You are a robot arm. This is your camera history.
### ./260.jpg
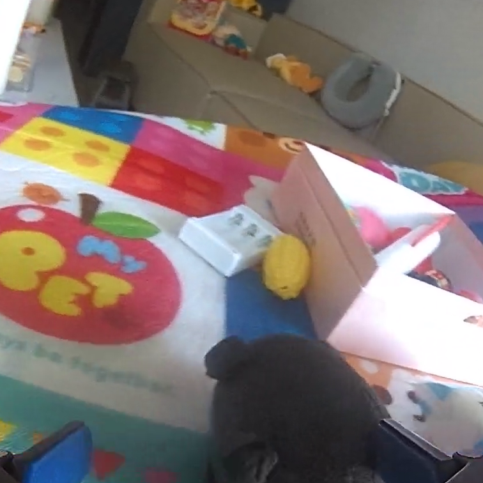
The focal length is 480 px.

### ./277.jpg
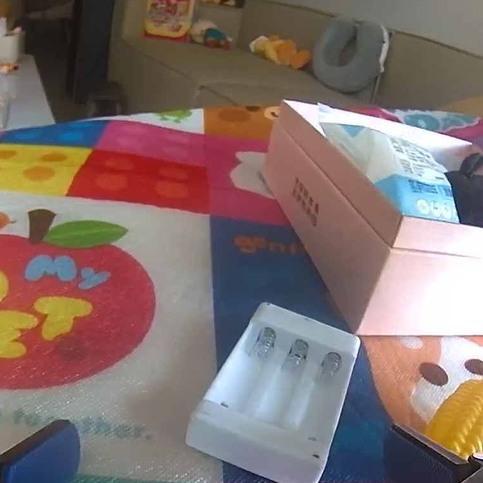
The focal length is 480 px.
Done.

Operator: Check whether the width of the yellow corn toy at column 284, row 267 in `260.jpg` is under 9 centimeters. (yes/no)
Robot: yes
